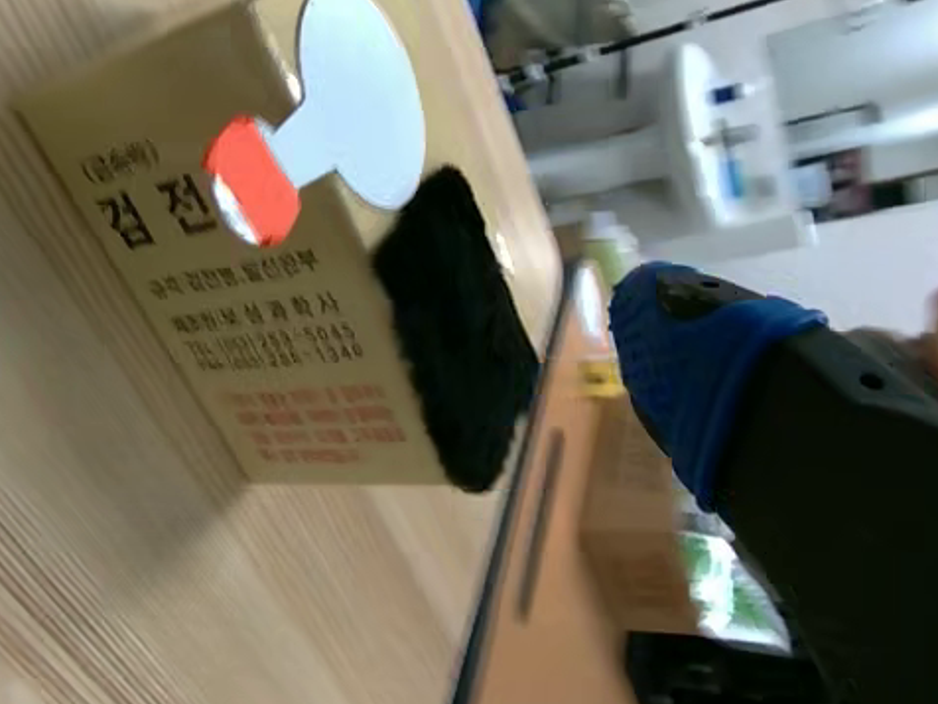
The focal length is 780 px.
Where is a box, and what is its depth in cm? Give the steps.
Pixel: (629, 515)
Endpoints: (610, 399), (647, 629)
Size in pixels = sqrt((647 - 610)^2 + (629 - 399)^2) = 233 px
Physical size: about 20.4 cm
Depth = focal length * physical size / size in pixels = 780 * 20.4 / 233 = 68.3 cm
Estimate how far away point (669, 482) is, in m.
0.647
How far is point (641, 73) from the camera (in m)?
2.347
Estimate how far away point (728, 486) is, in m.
0.092
